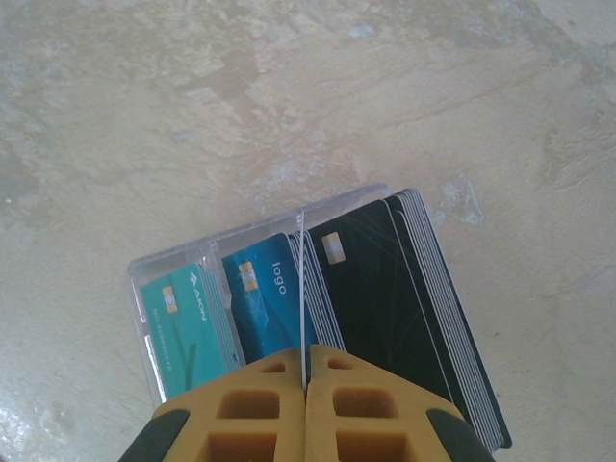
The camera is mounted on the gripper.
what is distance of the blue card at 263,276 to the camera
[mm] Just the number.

140

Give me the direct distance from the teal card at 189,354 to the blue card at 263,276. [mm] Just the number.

44

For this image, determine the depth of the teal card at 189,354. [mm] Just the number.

148

